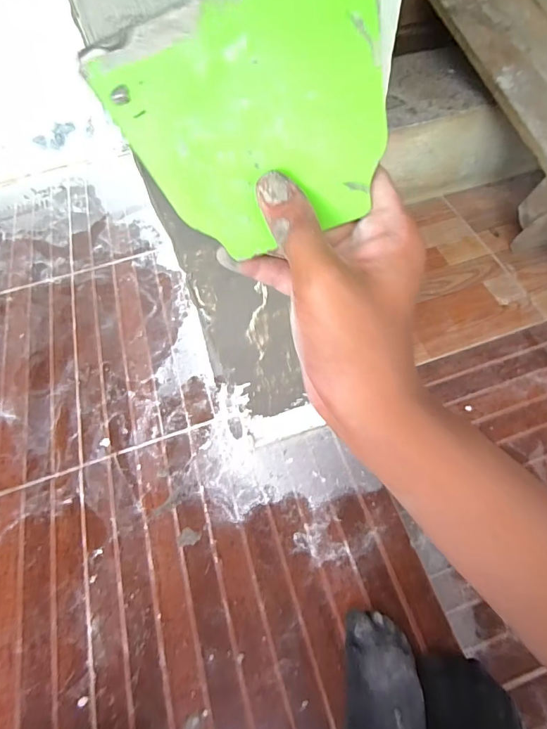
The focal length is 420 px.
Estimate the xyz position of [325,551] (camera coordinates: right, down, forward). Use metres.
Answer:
(0.067, 0.232, 0.542)

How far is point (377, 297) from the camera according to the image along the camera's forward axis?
17.5 centimetres

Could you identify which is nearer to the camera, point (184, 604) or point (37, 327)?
point (184, 604)

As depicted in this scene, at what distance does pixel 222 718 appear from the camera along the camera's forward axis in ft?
1.56

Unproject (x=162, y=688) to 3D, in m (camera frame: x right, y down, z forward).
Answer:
(-0.120, 0.353, 0.493)

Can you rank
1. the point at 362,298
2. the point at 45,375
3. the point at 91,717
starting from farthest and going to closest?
1. the point at 45,375
2. the point at 91,717
3. the point at 362,298

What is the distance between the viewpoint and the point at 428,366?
0.69 metres

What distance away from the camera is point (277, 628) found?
0.51 meters

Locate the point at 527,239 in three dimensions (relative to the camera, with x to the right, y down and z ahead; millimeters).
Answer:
(468, -232, 737)

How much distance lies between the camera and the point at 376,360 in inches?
6.97

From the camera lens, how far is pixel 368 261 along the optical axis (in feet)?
0.60

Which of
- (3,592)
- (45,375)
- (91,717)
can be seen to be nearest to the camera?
(91,717)

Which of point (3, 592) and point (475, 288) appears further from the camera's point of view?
point (475, 288)

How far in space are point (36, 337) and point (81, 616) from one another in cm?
45.9

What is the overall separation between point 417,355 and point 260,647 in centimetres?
47.2

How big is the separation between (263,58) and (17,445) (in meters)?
0.67

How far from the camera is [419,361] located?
0.70 metres

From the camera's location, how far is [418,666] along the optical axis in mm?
466

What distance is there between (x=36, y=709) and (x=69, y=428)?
32.9cm

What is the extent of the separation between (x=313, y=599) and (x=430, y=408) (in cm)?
42.1

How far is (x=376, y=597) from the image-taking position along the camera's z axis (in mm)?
514

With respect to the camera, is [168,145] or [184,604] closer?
[168,145]

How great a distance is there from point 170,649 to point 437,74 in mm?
1085
